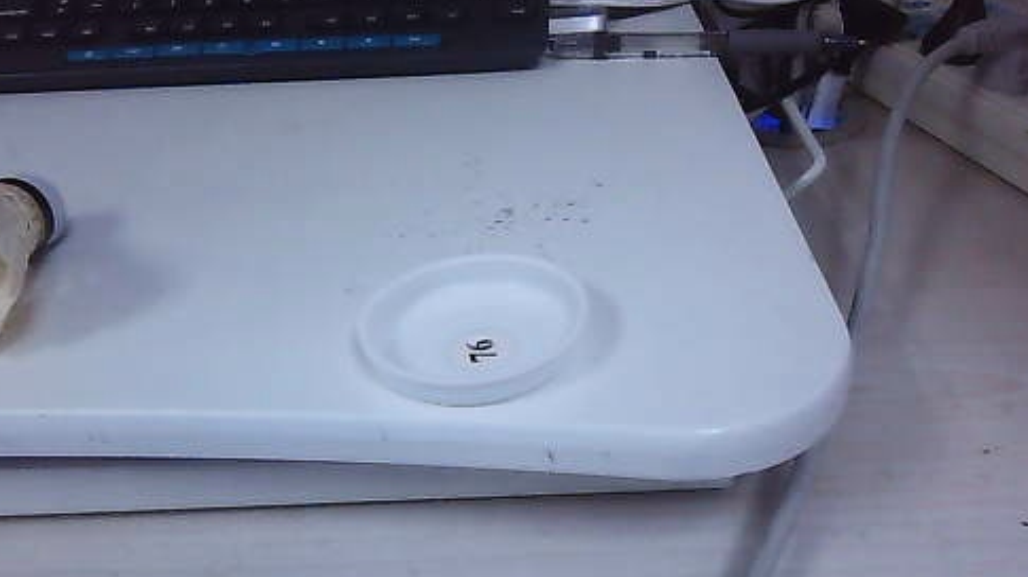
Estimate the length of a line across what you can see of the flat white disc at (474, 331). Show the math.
Actual span ~ 7.1 cm
Opposite edges: (360, 354), (595, 307)
Apparent span = sqrt((595 - 360)**2 + (354 - 307)**2) = 240 px
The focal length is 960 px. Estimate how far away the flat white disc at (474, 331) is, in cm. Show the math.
Depth = focal length * actual span / apparent span = 960 * 7.1 / 240 = 28.4 cm
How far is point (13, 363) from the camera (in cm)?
29.4
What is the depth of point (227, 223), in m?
0.356
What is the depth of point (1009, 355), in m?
0.353
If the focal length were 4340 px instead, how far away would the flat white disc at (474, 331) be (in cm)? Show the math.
Depth = focal length * actual span / apparent span = 4340 * 7.1 / 240 = 128.4 cm
